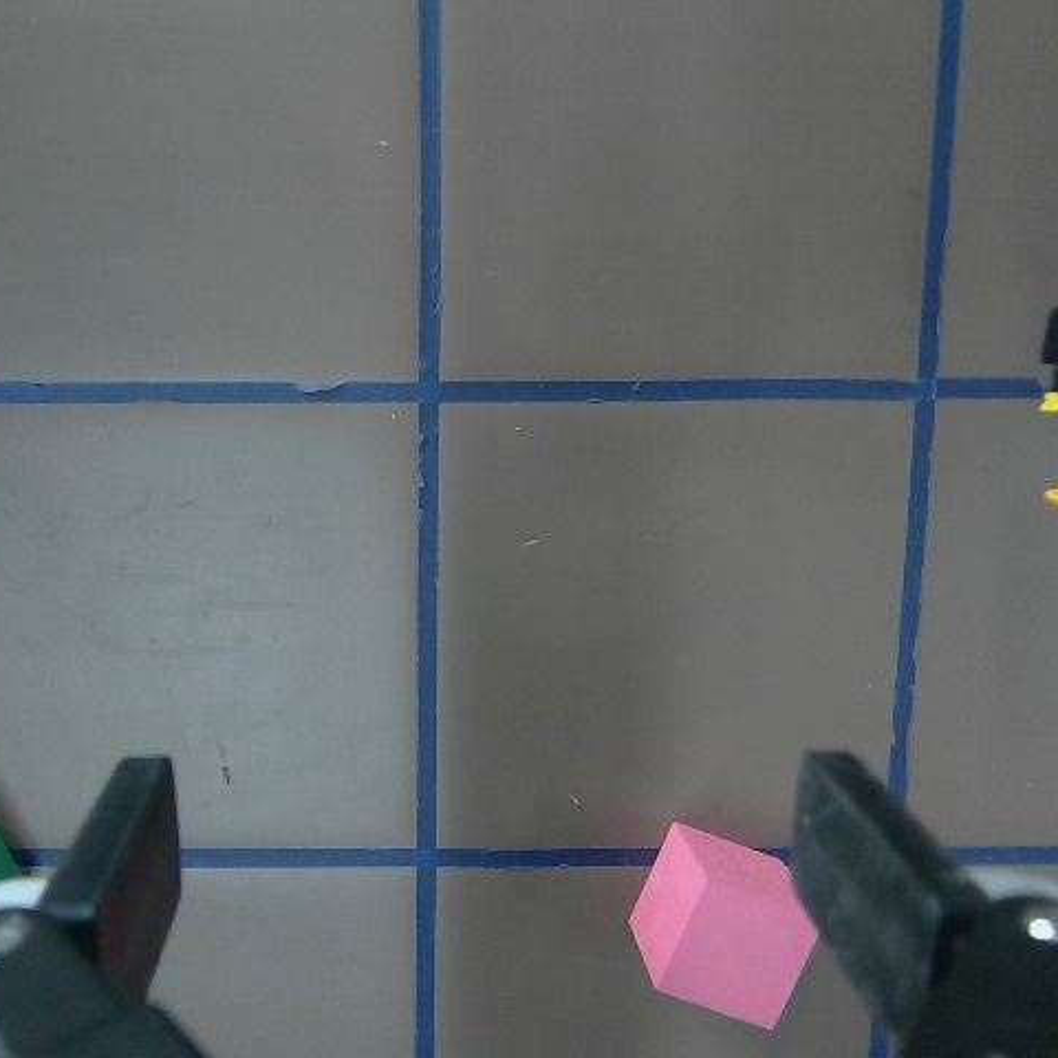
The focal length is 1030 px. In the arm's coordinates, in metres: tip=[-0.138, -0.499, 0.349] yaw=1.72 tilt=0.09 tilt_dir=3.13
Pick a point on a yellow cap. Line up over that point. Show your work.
Yellow cap: at (1056, 402)
Going straight down, the gripper lands at: (441, 524)
Offset right in the image ≈ 0.210 m
Offset up in the image ≈ 0.055 m
Image right, in the arm's axes = (cos(yaw), sin(yaw)) = (cos(1.72), sin(1.72)) = (-0.149, 0.989)
Image up, in the arm's axes = (-sin(yaw), cos(yaw)) = (-0.989, -0.149)
Move = offset right * image right + offset up * image up = 0.210 * (-0.149, 0.989) + 0.055 * (-0.989, -0.149) = (-0.086, 0.199) m
Target = tip + move = (-0.138, -0.499) + (-0.086, 0.199) = (-0.224, -0.300) m
Length of the move = sqrt((-0.086)^2 + 0.199^2) = 0.217 m
Lined up to begin with (within 0.02 m)? 0.217 >= 0.02, so no
